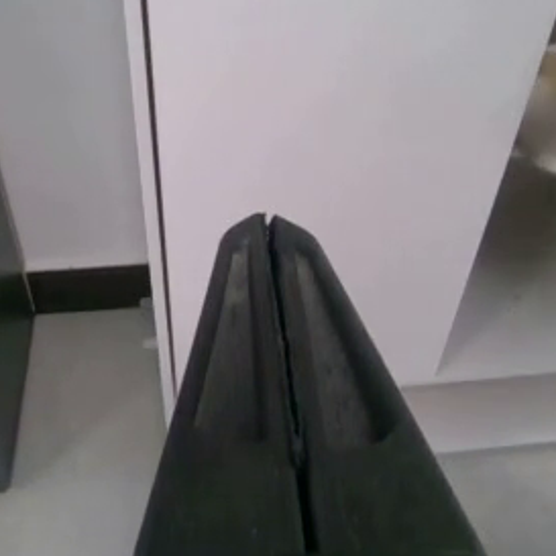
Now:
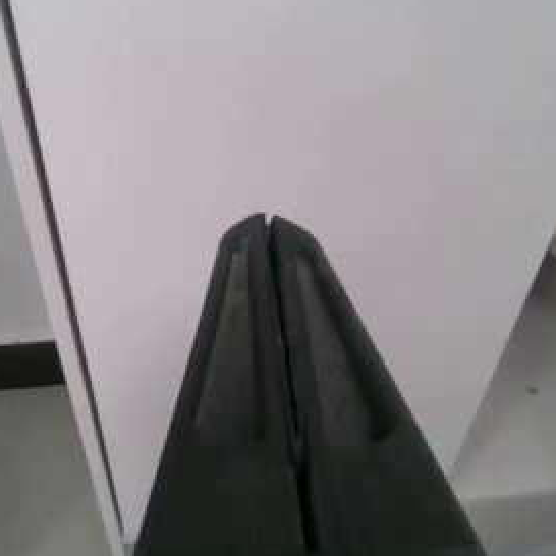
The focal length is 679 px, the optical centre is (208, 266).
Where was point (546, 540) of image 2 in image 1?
[528, 428]
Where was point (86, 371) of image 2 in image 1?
[161, 236]
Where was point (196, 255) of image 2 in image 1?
[253, 133]
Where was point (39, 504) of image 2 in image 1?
[93, 402]
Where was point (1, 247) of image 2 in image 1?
[63, 178]
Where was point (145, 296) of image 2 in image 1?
[213, 167]
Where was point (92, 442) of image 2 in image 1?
[160, 303]
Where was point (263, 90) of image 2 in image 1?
out of view
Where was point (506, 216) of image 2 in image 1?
[484, 107]
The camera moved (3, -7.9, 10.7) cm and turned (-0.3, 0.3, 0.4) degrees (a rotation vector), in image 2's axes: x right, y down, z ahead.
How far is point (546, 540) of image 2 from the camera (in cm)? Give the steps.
Same point in image 1: (528, 428)
Lens distortion: small
Corrected for the turn = (528, 428) rotated by (0.3, -0.3, -0.4) degrees = (524, 422)
Parallax in y = 422 - 540 = -118 px
Pixels from centre = 422 - 266 = 156 px
Depth = (focal length · move down - pixels from centre · move ahead) / parallax = (679 · (-7.9) - 156 · 10.7) / (-118) = (-5364.1 - 1669.2) / (-118) = -7033.3 / (-118) = 59.6 cm
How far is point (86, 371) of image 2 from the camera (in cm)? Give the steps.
Same point in image 1: (161, 236)
Lens distortion: small
Corrected for the turn = (161, 236) rotated by (0.3, -0.3, -0.4) degrees = (157, 233)
Parallax in y = 233 - 371 = -138 px
Pixels from centre = 233 - 266 = -33 px
Depth = (focal length · move down - pixels from centre · move ahead) / parallax = (679 · (-7.9) - (-33) · 10.7) / (-138) = (-5364.1 - (-353.1)) / (-138) = -5011 / (-138) = 36.3 cm
